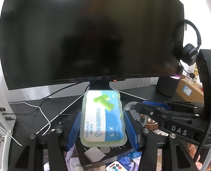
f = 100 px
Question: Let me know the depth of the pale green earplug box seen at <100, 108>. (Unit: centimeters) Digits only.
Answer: 12

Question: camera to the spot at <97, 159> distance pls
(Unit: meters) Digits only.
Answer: 0.18

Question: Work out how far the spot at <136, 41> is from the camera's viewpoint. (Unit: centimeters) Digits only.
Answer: 21

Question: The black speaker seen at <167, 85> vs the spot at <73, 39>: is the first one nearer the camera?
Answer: nope

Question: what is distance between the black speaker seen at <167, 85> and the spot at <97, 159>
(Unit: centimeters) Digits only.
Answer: 50

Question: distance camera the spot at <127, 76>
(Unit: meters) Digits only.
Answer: 0.26

